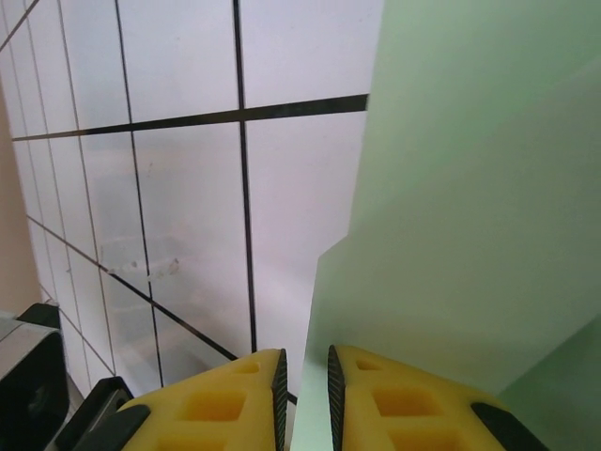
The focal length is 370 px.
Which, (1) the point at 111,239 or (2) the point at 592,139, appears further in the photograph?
(1) the point at 111,239

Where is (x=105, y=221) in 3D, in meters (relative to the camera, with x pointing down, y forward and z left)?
(-0.006, 0.256, 0.135)

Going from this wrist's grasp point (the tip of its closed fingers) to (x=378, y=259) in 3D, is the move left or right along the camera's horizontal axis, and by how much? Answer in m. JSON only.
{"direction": "right", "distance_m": 0.018}

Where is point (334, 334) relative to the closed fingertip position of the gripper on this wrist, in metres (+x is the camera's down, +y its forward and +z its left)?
(-0.005, 0.012, -0.008)

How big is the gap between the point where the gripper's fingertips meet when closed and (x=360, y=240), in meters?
0.035

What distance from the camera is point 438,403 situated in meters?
0.064

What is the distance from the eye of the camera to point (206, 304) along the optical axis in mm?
170

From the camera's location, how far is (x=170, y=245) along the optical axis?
7.33 inches

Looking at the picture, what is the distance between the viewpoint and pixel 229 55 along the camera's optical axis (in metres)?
0.126

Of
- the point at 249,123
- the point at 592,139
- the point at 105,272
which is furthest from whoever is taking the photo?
the point at 105,272

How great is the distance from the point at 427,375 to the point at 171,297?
0.157 meters

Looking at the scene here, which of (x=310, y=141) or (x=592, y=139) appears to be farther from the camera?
(x=310, y=141)

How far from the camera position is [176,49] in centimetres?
15.0

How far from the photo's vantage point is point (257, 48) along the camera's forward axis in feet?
0.378

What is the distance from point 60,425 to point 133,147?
133mm

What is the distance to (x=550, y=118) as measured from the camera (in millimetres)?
64

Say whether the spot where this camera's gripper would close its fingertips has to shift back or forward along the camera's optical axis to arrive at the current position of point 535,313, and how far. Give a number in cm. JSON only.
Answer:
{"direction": "back", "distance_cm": 2.3}

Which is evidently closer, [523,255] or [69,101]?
[523,255]

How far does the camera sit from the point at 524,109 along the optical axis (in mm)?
67

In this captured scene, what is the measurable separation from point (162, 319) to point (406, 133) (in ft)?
0.591

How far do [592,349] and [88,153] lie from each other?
287 millimetres

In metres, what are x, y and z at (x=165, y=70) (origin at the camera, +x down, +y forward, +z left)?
(-0.068, 0.159, 0.058)

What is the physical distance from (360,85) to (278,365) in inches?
2.71

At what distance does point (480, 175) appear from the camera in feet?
0.242

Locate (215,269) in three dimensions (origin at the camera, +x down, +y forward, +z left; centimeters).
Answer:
(1.7, 15.9, 3.6)

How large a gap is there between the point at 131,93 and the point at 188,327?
12.3 centimetres

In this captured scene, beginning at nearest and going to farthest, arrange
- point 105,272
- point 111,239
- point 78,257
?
point 111,239 → point 105,272 → point 78,257
